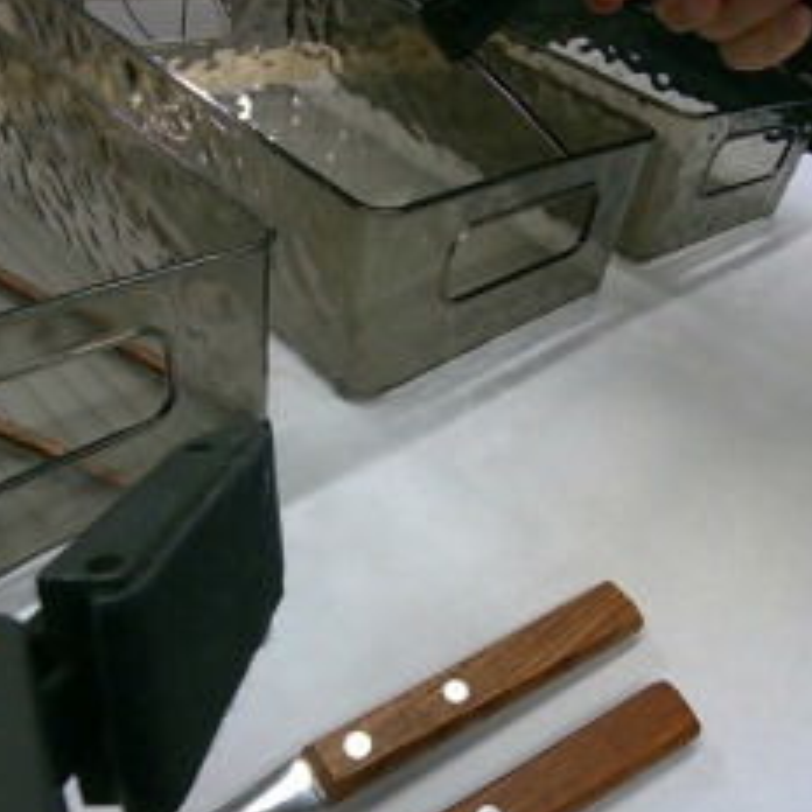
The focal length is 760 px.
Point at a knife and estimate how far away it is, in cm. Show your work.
Position in the image: (456, 698)
Endpoints: (402, 694), (433, 748)
Size in pixels = √((433 − 402)² + (748 − 694)²) = 62 px
True size ≈ 1.4 cm
Distance = focal length × true size ÷ size in pixels = 760 × 1.4 ÷ 62 = 17.2 cm
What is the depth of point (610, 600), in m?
0.213
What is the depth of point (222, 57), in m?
0.432
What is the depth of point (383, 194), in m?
0.386
